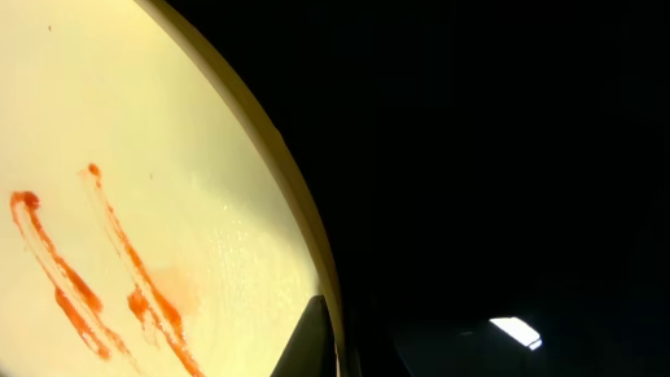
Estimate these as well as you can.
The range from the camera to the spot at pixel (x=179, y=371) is one hundred thirty-three millimetres.
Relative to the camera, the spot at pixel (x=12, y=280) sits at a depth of one hundred forty-five millimetres.
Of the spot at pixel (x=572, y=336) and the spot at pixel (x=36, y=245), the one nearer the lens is the spot at pixel (x=572, y=336).
